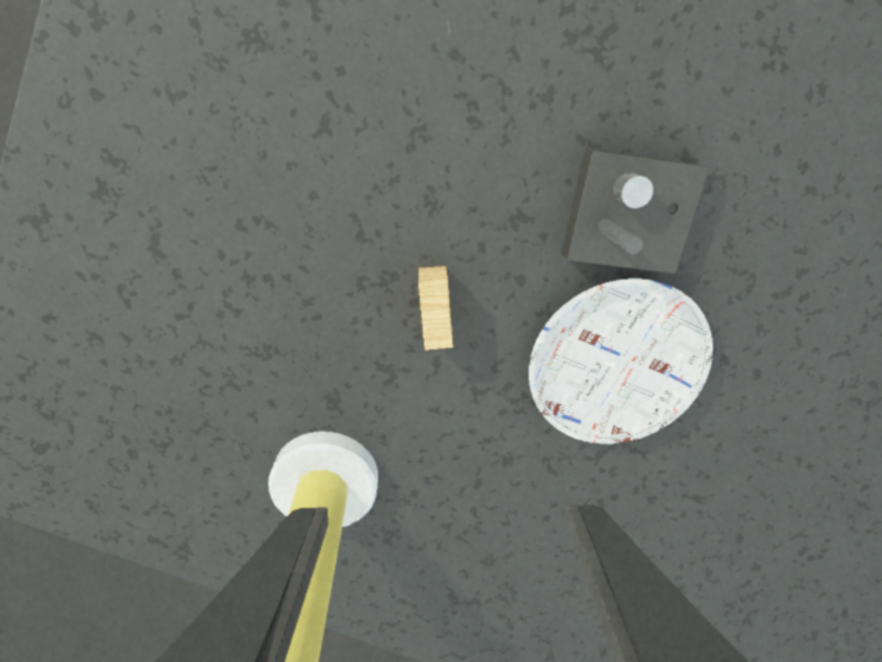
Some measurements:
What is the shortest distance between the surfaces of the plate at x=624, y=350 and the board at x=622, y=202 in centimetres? 0.8 centimeters
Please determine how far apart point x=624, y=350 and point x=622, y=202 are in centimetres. 12.8 centimeters
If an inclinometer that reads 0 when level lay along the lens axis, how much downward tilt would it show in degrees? 66°
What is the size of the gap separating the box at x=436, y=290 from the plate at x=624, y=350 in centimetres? 6.4 centimeters
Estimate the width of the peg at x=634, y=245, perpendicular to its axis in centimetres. 1.0 centimeters
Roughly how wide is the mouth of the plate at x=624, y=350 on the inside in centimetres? 13.6 centimeters
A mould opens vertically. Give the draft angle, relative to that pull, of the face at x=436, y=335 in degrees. 90°
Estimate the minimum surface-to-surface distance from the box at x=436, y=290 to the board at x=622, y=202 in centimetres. 8.6 centimeters
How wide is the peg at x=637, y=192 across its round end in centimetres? 2.0 centimeters
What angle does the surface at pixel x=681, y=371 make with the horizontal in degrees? 23°
